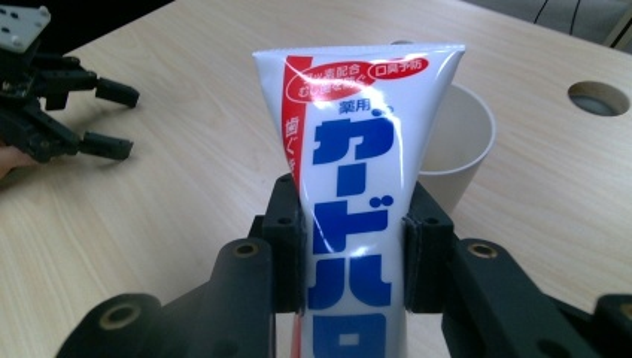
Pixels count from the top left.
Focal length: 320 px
Q: Based on this photo, what's the distance between the surface at <468, 278> and the surface at <365, 139>? Round it.
A: 4 cm
Q: Find the distance between the cup and the camera. Round it.
A: 21 cm
Q: Give the pixel coordinates of a white toothpaste tube.
A: <358, 140>
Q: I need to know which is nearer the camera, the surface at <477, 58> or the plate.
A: I can't see the plate here.
